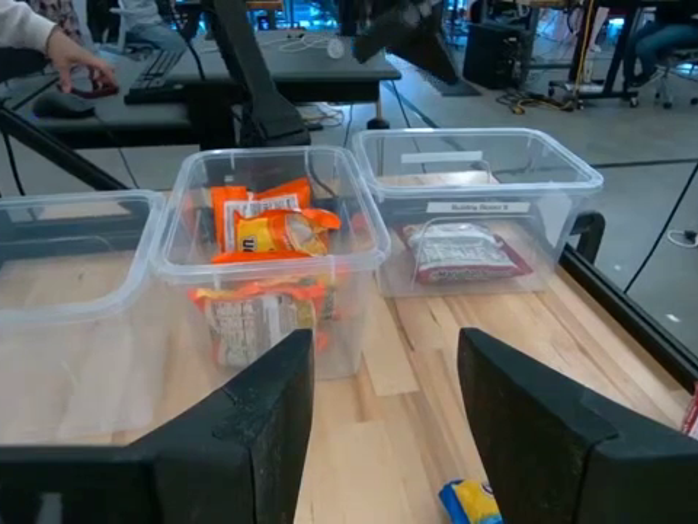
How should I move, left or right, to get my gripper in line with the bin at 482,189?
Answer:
right
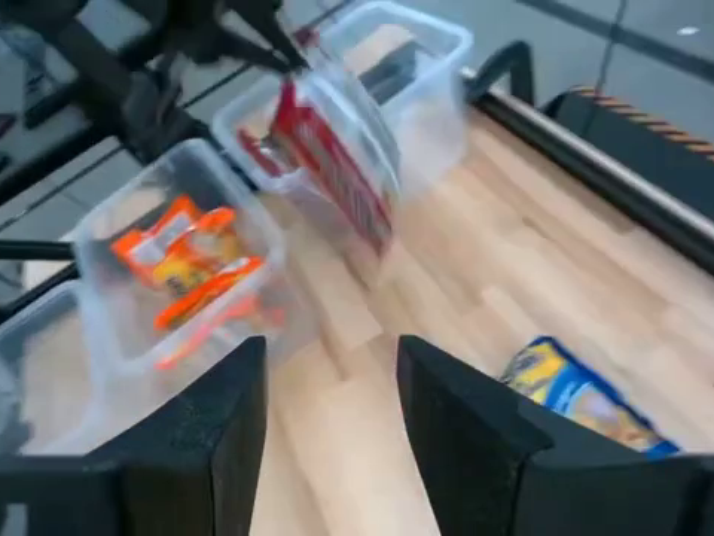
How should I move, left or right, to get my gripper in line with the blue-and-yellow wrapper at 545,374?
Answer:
right
